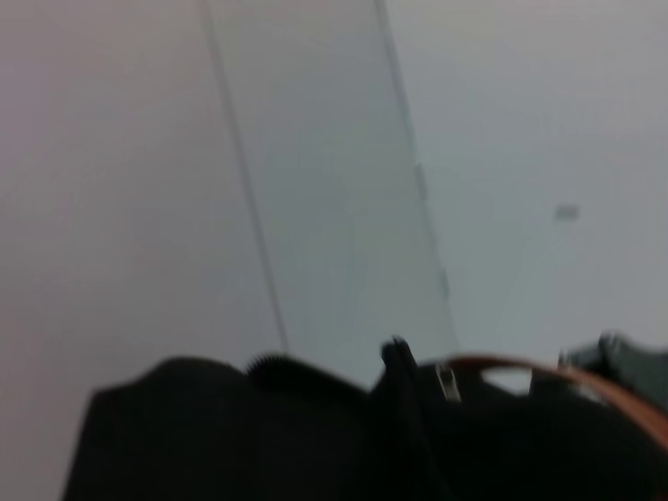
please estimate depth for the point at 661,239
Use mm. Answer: 860 millimetres
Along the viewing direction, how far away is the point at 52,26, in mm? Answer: 555 millimetres
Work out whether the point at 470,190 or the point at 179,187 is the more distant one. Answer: the point at 470,190
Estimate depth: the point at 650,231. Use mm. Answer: 864 millimetres
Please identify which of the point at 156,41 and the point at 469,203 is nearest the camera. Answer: the point at 156,41
